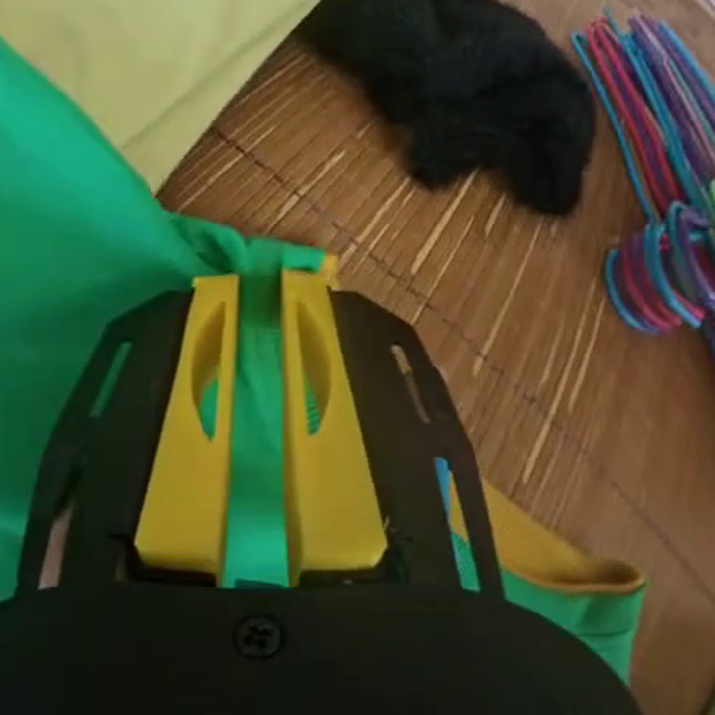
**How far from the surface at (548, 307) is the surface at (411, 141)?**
~13.8 cm.

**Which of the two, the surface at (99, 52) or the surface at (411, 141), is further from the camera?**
The surface at (411, 141).

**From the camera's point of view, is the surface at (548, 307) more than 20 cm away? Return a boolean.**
True

